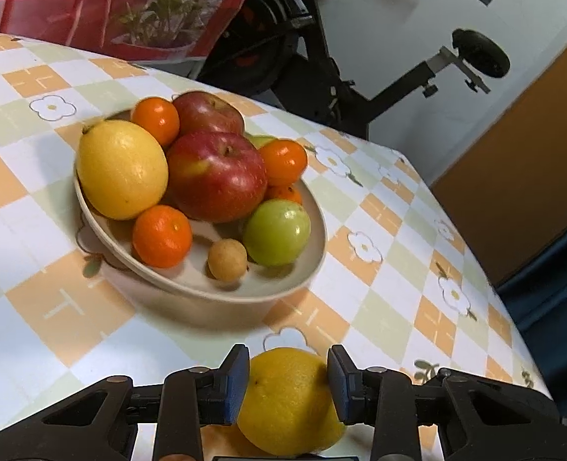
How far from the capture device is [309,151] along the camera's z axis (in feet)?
1.46

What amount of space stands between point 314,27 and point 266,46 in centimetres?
18.7

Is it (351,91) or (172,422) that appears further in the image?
(351,91)

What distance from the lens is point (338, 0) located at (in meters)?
1.30

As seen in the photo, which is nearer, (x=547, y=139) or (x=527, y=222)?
(x=547, y=139)

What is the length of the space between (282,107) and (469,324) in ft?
3.81

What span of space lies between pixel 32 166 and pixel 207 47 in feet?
3.74

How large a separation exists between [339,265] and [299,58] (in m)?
1.10

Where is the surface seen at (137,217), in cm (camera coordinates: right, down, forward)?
(-8.5, -0.9, 20.6)

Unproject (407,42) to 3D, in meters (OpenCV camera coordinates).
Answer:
(0.467, -0.734, 1.246)

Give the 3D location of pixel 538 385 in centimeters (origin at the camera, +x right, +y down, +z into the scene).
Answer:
(35.0, 20.1, 38.6)

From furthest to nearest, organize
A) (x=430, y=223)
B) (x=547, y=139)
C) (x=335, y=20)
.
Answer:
1. (x=335, y=20)
2. (x=547, y=139)
3. (x=430, y=223)

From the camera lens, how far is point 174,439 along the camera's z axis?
0.07 metres

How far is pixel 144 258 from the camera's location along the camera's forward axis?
0.20 meters

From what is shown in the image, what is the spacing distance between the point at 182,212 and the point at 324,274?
0.13 meters

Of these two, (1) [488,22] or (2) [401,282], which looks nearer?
(2) [401,282]

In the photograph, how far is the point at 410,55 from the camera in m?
1.26

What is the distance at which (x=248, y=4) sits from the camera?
116.2cm

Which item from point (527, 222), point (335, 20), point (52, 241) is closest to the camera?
point (52, 241)

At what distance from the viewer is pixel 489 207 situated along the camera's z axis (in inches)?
31.92

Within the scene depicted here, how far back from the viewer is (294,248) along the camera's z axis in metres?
0.25

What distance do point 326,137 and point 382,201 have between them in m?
0.12

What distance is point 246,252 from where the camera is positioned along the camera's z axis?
25.9 centimetres
